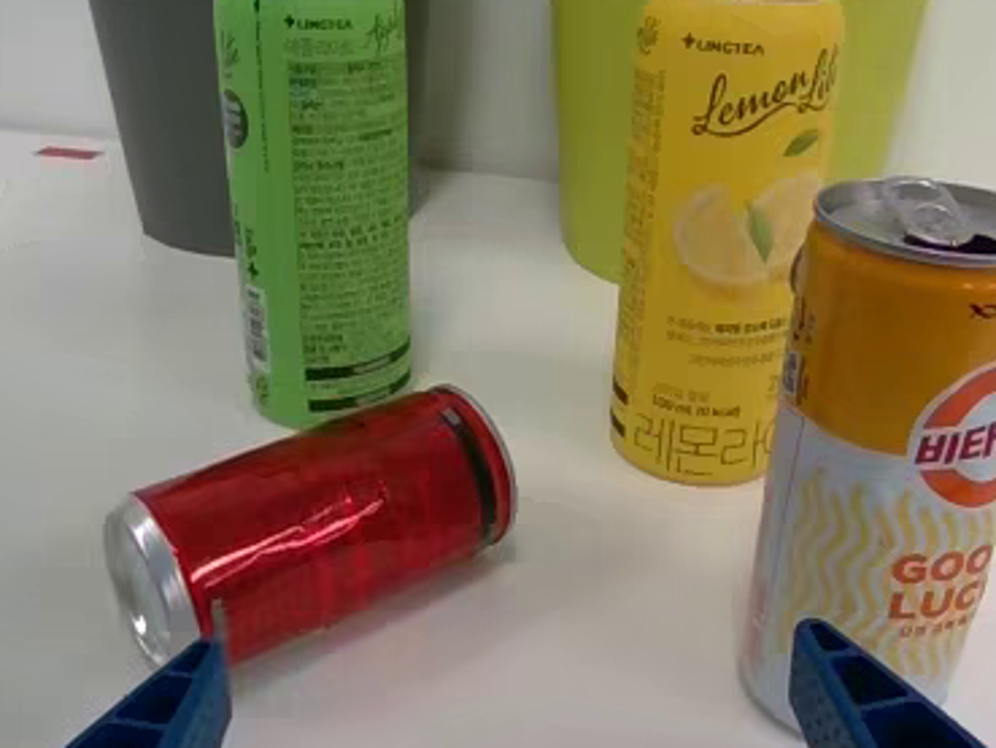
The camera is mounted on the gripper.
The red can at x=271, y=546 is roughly 0.049 meters across.
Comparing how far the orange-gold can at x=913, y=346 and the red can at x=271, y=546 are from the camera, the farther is the red can.
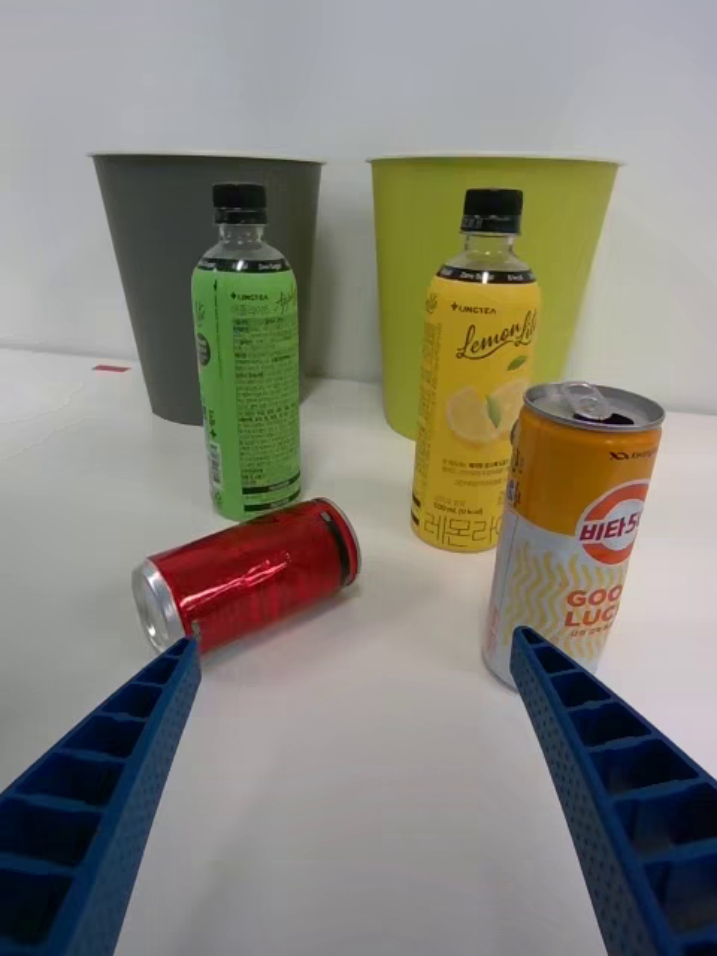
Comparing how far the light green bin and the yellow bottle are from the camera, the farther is the light green bin.
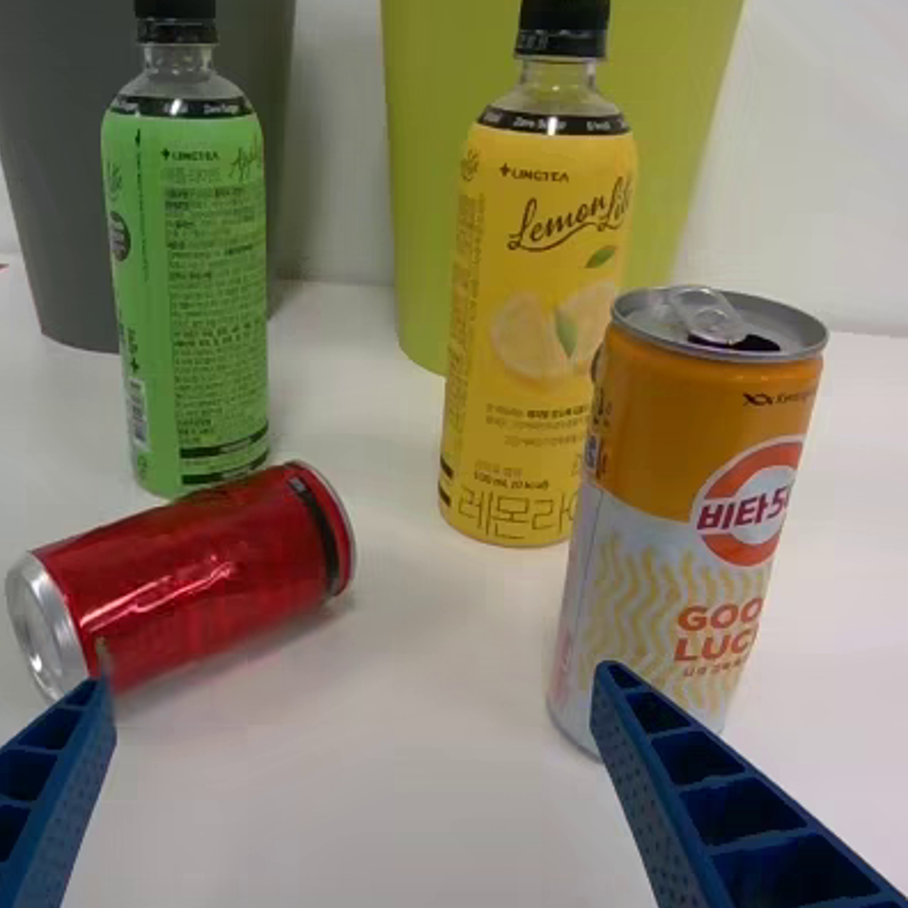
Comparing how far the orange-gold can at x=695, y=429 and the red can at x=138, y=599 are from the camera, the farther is the red can.
